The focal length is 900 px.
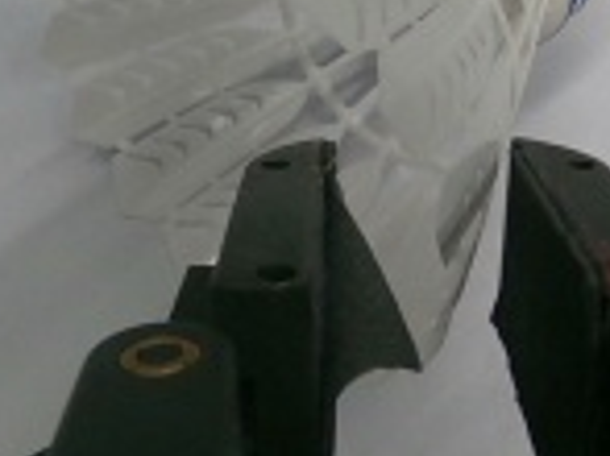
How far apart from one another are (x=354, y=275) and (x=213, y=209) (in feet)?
0.101

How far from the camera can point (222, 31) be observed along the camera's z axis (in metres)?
0.108

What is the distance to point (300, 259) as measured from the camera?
83 millimetres

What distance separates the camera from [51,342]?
12.7 centimetres

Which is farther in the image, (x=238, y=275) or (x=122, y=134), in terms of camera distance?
(x=122, y=134)

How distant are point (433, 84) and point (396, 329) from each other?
28 millimetres

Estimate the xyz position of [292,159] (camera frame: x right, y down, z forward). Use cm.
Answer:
(-0.1, -0.8, 10.5)

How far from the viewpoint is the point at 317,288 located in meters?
0.081

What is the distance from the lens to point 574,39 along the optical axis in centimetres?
14.7

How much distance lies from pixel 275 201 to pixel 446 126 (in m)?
0.019

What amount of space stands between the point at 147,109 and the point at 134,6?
0.021 m

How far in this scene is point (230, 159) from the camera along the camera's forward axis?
12.2 centimetres

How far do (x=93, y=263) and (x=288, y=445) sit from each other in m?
0.059

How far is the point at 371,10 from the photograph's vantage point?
3.59 inches

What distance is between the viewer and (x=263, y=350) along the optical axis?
0.258 ft

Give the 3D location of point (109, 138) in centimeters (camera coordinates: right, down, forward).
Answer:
(-2.8, -1.3, 13.2)

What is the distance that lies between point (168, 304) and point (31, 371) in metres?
0.021

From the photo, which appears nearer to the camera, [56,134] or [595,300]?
[595,300]

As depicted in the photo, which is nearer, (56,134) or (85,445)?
(85,445)

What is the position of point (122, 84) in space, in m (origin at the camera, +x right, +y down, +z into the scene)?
(-0.024, -0.019, 0.123)

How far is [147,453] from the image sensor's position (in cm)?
6.5
